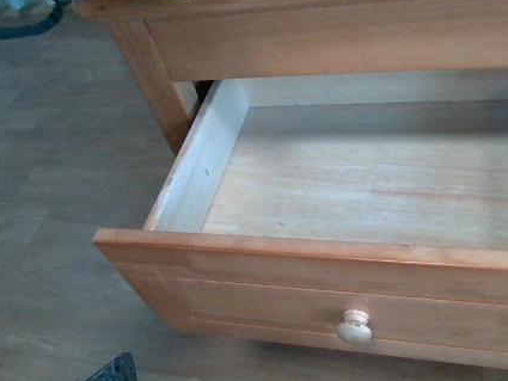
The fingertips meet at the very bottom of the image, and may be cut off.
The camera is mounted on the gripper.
> what's the forward distance to the round pale knob seen at (354, 329) from the fingertips along the gripper's pointing direction
I need it in centimeters.
18.3 centimeters
> Where does the round pale knob seen at (354, 329) sit laterally compared with the fingertips (centimeters)?
right: 4.0 centimeters
